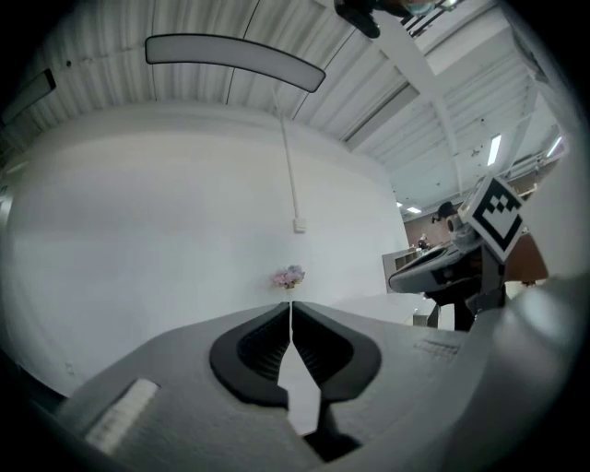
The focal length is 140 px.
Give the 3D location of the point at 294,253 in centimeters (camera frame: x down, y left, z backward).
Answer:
(12.8, -0.6, -90.8)

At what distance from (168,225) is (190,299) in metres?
0.409

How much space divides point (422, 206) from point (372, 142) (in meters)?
5.185

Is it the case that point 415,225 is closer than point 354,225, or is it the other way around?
point 354,225

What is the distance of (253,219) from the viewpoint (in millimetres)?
841

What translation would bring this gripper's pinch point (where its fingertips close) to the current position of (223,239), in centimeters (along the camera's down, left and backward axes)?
(-2.2, 39.8, -61.9)

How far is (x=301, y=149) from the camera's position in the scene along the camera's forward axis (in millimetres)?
1247

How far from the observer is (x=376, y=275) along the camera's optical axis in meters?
1.257

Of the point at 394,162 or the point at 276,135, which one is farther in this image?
the point at 394,162

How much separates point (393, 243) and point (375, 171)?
1.196 m

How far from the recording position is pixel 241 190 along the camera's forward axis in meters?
0.855

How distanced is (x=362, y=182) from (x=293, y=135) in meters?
1.020

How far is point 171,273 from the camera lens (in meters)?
0.556

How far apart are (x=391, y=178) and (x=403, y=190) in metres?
1.084

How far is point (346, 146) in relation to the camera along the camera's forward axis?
1.727 metres

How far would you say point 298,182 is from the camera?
3.606 ft

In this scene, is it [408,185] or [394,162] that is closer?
[394,162]

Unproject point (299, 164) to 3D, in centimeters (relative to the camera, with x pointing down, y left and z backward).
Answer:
(-61.7, -5.0, -116.6)

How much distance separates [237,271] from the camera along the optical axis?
0.717 metres

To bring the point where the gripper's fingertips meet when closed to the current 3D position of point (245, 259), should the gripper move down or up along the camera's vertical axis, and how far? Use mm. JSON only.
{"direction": "down", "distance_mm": 93}

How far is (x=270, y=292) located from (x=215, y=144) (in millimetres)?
1105

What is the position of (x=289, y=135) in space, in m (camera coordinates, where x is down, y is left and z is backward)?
(-0.980, 0.045, -1.228)

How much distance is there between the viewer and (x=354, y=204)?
1.378m

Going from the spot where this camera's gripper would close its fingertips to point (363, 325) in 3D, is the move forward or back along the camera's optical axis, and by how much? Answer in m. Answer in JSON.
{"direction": "back", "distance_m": 0.042}

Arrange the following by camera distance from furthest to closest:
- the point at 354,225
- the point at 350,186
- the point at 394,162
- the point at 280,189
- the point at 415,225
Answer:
1. the point at 415,225
2. the point at 394,162
3. the point at 350,186
4. the point at 354,225
5. the point at 280,189

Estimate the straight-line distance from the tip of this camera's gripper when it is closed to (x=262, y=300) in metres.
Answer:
0.723

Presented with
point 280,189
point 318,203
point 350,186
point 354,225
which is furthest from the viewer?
point 350,186
